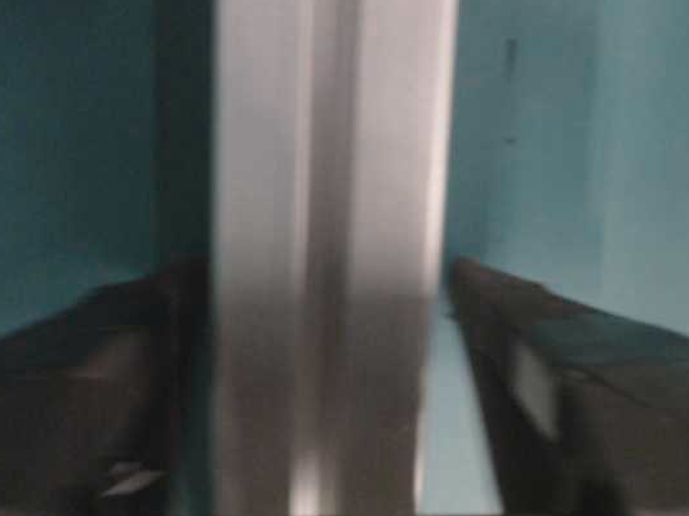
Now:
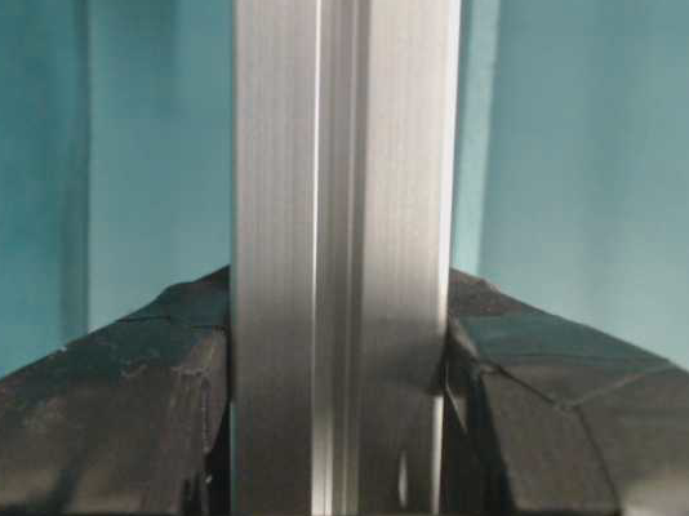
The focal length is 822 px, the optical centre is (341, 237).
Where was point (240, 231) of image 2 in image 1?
moved
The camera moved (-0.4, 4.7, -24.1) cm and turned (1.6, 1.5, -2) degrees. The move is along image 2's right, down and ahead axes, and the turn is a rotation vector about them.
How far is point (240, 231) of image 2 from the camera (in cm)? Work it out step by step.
Same point in image 1: it moved, so can't triangulate
Depth ≈ 10.9 cm
